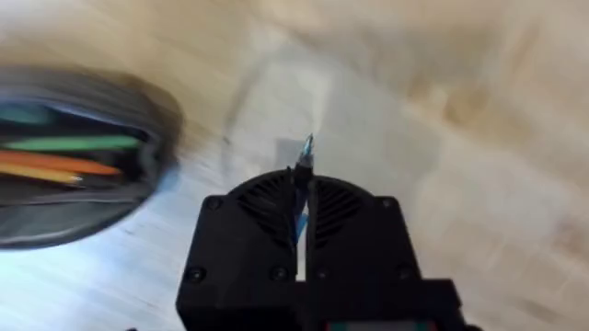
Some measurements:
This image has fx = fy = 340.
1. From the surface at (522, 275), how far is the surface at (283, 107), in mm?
That's roughly 278 mm.
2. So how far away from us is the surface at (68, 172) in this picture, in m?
I'd say 0.259 m.
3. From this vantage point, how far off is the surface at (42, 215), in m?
Roughly 0.233 m from the viewpoint.
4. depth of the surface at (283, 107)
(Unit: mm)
It's about 280 mm away.
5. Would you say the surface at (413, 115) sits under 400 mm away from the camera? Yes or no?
Yes.
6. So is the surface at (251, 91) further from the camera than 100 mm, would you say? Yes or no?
Yes.
